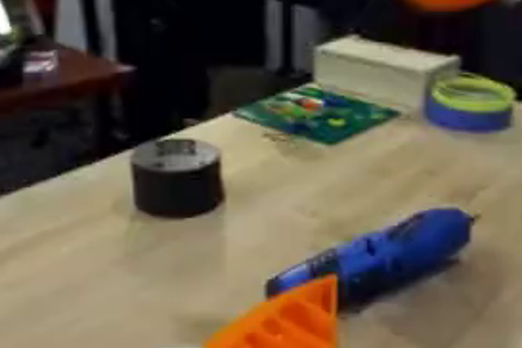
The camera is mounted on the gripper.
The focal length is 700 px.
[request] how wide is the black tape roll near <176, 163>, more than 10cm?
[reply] No.
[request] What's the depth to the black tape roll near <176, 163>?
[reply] 64.2cm.
